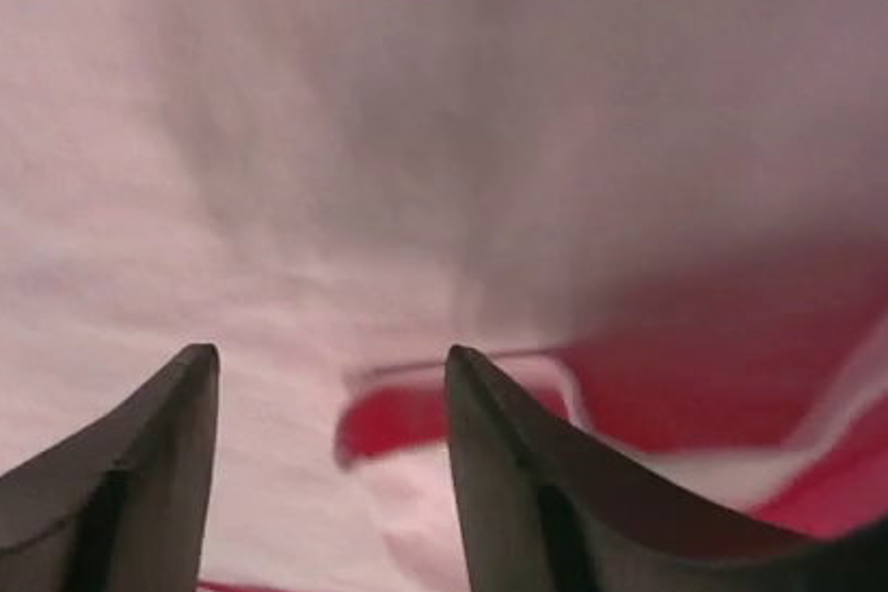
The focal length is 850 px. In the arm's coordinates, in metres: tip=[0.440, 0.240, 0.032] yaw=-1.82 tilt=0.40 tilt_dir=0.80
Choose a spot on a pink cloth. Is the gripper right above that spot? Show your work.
Pink cloth: pixel (74, 50)
Where the gripper would land: (359, 303)
Error right in the picture ≈ -0.052 m
Error up in the picture ≈ 0.046 m
Picture right, in the arm's axes = (cos(yaw), sin(yaw)) = (cos(-1.82), sin(-1.82)) = (-0.247, -0.969)
Picture up, in the arm's axes = (-sin(yaw), cos(yaw)) = (0.969, -0.247)
Move = error right × picture right + error up × picture up = -0.052 × (-0.247, -0.969) + 0.046 × (0.969, -0.247) = (0.057, 0.039) m
Goal = tip + move = (0.440, 0.240) + (0.057, 0.039) = (0.497, 0.279) m
Length of the move = √(0.057² + 0.039²) = 0.069 m
Lined up (within 0.02 m)? 0.069 ≥ 0.02, so no
